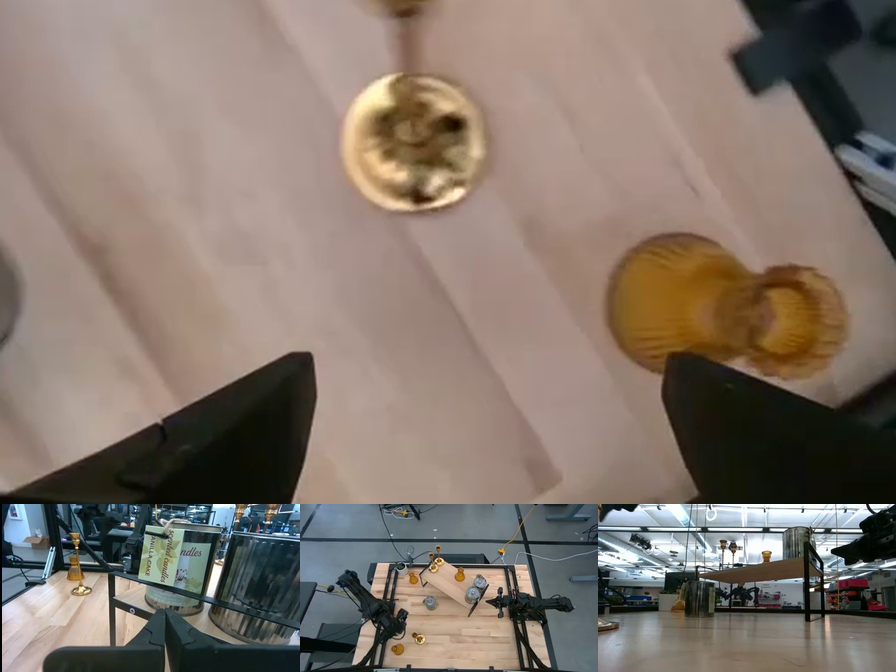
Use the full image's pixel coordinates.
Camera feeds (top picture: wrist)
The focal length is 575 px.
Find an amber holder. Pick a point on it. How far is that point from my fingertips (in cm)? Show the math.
Where the fingertips would meet: at (496, 383), depth: about 11.0 cm
Amber holder: at (722, 304), depth: about 21.2 cm
Forward = object depth - fingertip depth = 21.2 - 11.0 = 10.2 cm
Right of the fingertips: about 9.4 cm
Down from the fingertips: about -1.1 cm
Total distance = sqrt(forward^2 + right^2 + down^2) = sqrt(10.2^2 + 9.4^2 + (-1.1)^2) = 13.9 cm
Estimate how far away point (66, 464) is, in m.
0.277
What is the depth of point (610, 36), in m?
0.280
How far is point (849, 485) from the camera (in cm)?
6.5
